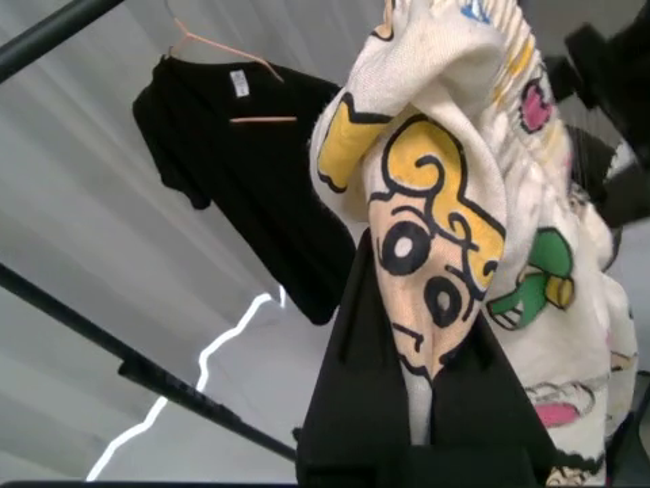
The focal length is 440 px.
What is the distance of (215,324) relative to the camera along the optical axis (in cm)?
167.2

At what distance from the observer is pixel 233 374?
1.576 metres

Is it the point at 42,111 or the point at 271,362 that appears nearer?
the point at 42,111

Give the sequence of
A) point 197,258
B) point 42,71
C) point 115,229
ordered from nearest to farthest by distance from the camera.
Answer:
1. point 42,71
2. point 115,229
3. point 197,258

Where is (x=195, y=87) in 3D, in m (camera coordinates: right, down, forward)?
(-0.179, -0.219, 0.628)

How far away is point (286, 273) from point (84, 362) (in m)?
0.893

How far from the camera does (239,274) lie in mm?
1639

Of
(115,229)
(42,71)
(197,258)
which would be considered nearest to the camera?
(42,71)

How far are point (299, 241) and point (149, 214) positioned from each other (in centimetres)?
74.1

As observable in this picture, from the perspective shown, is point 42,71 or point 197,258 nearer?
point 42,71

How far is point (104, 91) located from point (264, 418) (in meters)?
1.044

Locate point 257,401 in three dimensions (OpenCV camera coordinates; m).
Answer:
(-0.216, 0.517, 1.455)

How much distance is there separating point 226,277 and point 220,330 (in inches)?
8.81

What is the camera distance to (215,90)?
62.4cm

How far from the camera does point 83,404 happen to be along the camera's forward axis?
4.820 ft

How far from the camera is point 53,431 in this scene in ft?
4.761

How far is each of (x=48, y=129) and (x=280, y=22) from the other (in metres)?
0.718

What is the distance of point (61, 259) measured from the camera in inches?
49.98

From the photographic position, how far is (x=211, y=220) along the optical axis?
1.484m

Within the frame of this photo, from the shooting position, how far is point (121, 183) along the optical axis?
4.212 ft

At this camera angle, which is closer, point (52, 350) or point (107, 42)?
point (107, 42)

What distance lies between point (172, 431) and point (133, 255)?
0.628 m

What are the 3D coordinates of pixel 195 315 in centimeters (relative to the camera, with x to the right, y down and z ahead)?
(-45.6, 25.4, 160.5)
